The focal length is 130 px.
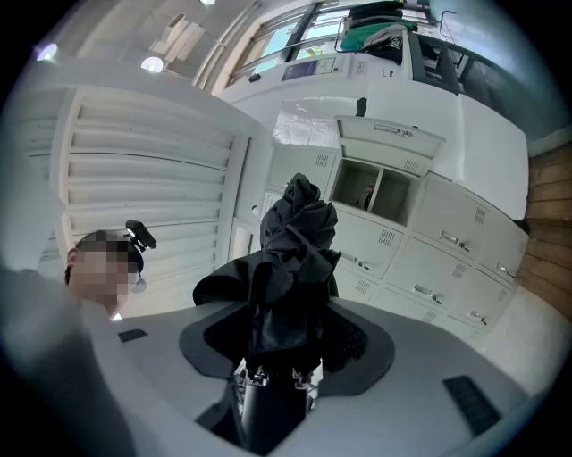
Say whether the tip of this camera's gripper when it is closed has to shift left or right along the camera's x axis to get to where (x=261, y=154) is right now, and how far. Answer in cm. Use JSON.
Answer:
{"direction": "left", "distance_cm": 29.9}

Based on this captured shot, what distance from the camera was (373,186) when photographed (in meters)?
0.798

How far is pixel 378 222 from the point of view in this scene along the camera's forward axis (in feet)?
1.909

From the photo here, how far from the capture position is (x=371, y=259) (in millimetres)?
612

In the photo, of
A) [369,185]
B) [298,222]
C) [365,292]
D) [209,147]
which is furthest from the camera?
[209,147]

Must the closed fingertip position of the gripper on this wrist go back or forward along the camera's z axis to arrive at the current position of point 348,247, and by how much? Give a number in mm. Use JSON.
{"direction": "forward", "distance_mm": 567}

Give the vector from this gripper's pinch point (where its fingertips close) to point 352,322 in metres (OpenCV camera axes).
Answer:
(0.043, -0.002, -0.046)

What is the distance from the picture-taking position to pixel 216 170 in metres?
1.538

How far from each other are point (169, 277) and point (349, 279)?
2058mm

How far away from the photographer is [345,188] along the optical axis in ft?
3.262

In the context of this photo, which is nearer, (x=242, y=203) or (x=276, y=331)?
(x=276, y=331)

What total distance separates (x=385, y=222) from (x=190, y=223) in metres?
1.922

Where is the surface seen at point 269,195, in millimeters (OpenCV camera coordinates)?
(-120, -228, 911)

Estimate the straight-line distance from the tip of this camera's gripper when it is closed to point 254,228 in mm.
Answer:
1580

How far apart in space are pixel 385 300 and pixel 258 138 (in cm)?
197.8

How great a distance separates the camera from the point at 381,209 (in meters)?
0.870

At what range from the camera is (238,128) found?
1.317 meters

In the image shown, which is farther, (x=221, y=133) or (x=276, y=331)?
(x=221, y=133)

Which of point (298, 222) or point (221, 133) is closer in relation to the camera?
point (298, 222)

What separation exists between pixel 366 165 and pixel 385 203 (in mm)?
330

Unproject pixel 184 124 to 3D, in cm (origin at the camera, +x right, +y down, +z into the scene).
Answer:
(-106.9, -108.4, 99.8)

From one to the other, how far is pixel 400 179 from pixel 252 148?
5.322ft

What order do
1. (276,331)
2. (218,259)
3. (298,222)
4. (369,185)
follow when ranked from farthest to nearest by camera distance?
(218,259), (369,185), (298,222), (276,331)

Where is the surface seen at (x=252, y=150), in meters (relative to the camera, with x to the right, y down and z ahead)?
(-0.439, -0.993, 1.560)

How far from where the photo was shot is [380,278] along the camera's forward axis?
23.28 inches

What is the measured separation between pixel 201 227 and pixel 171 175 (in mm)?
759

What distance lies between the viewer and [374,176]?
866mm
